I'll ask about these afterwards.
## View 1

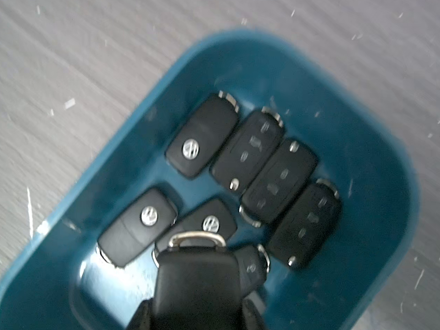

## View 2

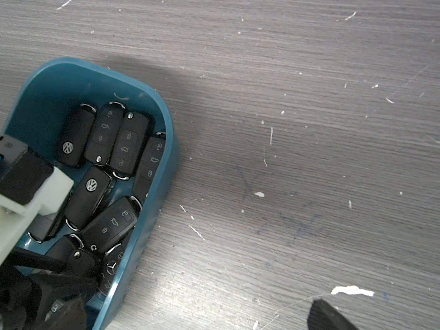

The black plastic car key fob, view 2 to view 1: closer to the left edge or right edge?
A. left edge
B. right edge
B
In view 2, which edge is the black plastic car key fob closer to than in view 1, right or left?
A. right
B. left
B
